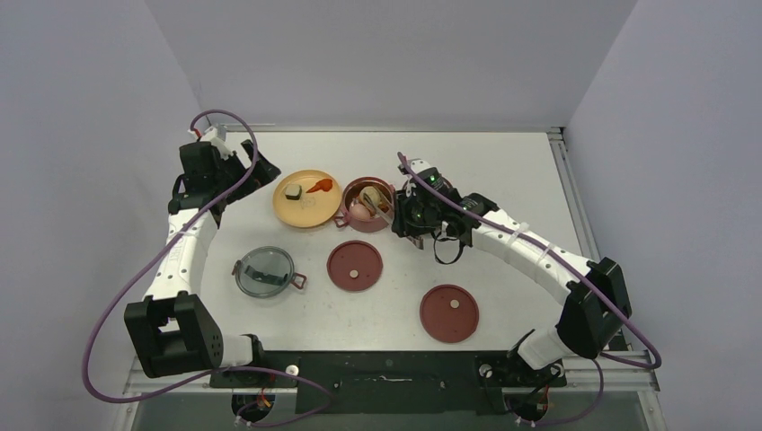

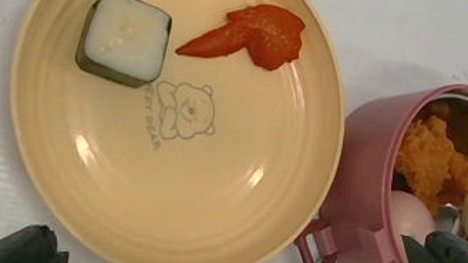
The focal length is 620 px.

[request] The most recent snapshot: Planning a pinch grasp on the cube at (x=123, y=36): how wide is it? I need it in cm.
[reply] 4.4 cm.
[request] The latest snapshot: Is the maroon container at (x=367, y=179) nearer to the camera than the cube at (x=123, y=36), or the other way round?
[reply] The cube.
